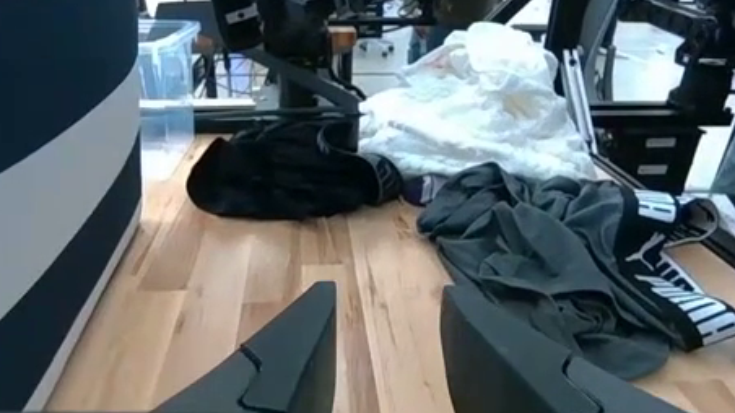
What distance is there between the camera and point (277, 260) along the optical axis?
17.54 inches

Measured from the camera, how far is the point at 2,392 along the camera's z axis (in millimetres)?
244

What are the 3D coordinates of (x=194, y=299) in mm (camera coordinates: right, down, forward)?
(-130, 70, 387)

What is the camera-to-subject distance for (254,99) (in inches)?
32.18

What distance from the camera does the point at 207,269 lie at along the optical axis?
42.9cm

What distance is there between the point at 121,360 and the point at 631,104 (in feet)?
2.829

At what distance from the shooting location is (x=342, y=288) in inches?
16.21

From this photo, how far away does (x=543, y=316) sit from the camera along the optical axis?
0.349 m

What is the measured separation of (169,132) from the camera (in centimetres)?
61.8

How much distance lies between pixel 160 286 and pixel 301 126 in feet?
0.753

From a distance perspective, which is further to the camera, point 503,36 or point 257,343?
point 503,36

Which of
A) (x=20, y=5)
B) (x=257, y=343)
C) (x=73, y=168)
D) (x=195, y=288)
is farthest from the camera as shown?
(x=195, y=288)

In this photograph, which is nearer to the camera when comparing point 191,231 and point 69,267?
point 69,267

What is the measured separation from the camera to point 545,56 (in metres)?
0.653

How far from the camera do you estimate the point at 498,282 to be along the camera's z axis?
385mm

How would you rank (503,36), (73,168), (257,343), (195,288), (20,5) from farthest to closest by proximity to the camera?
1. (503,36)
2. (195,288)
3. (73,168)
4. (20,5)
5. (257,343)

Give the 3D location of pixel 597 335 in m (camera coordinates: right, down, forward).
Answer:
(0.145, 0.082, 0.336)

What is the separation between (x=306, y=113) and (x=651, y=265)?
0.466 m

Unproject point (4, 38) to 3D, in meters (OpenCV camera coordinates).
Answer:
(-0.150, -0.069, 0.211)

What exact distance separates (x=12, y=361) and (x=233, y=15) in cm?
39.2

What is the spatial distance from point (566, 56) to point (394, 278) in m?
0.521

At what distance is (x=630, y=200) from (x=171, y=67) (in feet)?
1.560

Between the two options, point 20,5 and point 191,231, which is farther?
point 191,231
